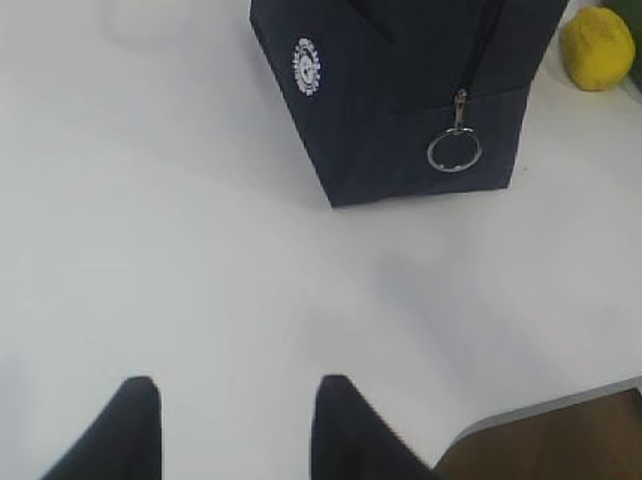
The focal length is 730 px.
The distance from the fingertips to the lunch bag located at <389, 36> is 273 mm.
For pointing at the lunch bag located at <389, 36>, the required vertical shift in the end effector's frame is up.
